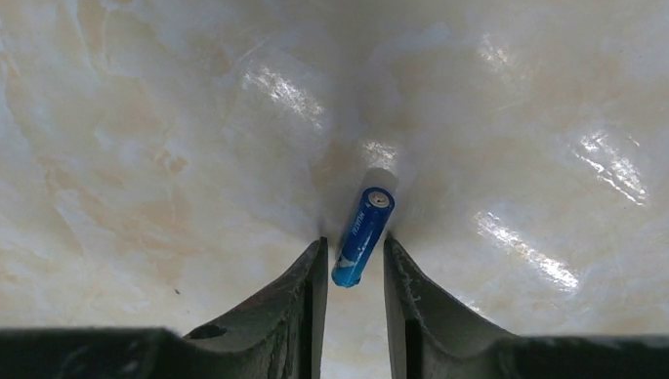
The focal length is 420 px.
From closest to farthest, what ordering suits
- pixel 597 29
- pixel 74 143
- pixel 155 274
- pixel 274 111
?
1. pixel 597 29
2. pixel 274 111
3. pixel 74 143
4. pixel 155 274

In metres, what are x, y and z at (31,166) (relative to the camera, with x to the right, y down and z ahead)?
(-0.102, -0.008, 0.149)

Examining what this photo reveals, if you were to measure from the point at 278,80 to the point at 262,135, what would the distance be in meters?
0.019

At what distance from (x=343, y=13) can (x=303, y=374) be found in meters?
0.078

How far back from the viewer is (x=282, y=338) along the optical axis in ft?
0.233

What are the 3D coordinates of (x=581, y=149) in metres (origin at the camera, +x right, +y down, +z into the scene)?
(0.067, -0.011, 0.110)

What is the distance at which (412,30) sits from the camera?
0.097m

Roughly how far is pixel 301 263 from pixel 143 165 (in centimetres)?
6.4

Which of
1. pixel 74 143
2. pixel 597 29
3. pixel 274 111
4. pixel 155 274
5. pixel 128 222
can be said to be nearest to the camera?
pixel 597 29

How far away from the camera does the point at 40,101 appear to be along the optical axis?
0.129 meters

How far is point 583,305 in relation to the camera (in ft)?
0.507

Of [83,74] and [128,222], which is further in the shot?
[128,222]

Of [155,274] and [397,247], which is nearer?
[397,247]

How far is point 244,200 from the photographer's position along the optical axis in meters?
0.144

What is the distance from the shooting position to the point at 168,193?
14.8 cm

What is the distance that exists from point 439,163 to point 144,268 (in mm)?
131

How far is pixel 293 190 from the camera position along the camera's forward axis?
0.451ft

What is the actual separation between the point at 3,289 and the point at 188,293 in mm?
96

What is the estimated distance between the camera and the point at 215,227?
0.156 metres

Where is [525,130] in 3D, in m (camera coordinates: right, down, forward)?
(0.051, -0.016, 0.109)

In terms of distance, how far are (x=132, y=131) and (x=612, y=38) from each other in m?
0.131

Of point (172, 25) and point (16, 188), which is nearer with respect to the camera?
point (172, 25)

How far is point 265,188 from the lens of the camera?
0.139m
